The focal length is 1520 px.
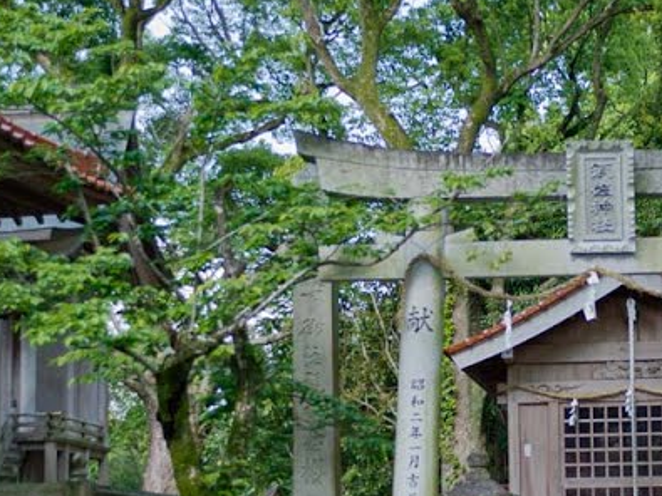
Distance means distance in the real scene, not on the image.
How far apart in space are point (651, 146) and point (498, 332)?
5.66m

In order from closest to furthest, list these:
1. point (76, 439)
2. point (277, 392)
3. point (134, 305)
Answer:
point (134, 305) → point (277, 392) → point (76, 439)

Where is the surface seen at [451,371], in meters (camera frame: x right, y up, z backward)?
(2.04, -2.09, -25.74)

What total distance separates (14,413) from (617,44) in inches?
477

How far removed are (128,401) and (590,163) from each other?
3010 centimetres

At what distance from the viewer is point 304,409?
12.4 metres

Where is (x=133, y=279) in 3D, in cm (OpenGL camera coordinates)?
(-150, -25, -1196)

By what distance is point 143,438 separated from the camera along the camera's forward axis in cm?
3828

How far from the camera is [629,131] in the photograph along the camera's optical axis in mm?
25818

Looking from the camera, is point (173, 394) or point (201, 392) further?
point (201, 392)

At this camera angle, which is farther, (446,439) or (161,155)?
(446,439)

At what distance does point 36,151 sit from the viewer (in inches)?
454

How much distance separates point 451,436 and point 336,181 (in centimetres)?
1660

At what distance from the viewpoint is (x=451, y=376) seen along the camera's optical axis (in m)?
26.6

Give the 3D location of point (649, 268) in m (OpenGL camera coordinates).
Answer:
(2.32, -0.15, -10.91)

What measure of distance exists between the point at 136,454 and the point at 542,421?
1218 inches

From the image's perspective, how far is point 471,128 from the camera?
77.2 ft

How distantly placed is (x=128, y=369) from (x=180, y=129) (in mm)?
1964

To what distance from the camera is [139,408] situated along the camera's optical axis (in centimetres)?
3309

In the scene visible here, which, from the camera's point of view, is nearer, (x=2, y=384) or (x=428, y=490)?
(x=428, y=490)

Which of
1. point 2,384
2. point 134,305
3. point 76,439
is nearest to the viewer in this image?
point 134,305

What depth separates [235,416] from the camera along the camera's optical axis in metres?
12.6

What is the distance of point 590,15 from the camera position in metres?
23.9
